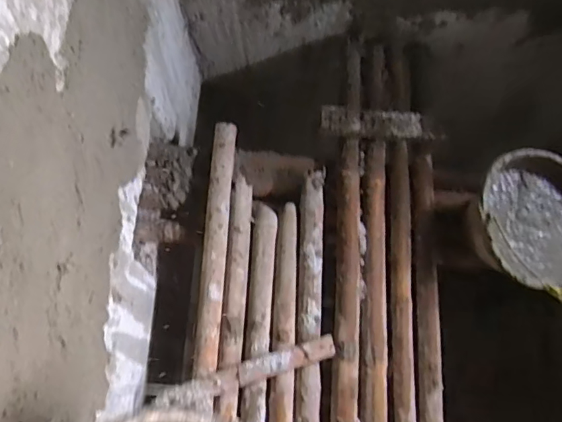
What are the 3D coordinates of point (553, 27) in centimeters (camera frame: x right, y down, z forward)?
(67.1, -45.1, 119.4)

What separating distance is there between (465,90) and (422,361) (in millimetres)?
759

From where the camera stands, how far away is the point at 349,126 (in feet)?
3.73

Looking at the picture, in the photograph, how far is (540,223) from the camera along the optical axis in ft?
3.41

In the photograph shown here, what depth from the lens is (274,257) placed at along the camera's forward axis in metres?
1.10

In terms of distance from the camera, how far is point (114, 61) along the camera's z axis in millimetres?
800

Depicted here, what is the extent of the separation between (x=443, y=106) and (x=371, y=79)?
11.11 inches

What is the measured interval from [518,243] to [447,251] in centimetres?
19.0

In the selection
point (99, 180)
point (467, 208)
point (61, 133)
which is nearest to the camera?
point (61, 133)

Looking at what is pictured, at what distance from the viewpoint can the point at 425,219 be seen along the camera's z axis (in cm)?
112.7

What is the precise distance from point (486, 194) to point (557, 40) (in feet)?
1.75

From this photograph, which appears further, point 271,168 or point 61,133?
point 271,168

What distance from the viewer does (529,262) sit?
100.8 cm

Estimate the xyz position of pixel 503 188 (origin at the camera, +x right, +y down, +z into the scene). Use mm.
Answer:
(482, -49, 1052)

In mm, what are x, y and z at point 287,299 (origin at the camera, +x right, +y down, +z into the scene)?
(14, 195, 1075)

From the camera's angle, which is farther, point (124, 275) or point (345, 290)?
point (345, 290)

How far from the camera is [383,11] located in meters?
1.21

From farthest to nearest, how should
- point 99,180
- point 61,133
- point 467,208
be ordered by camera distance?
point 467,208 > point 99,180 > point 61,133

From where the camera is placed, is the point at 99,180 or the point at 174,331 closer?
the point at 99,180

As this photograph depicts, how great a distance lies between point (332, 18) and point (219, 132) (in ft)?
1.38

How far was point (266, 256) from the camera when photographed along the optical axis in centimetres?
110.2

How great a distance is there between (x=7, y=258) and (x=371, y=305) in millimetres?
740

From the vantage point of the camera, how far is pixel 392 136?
115.6 cm
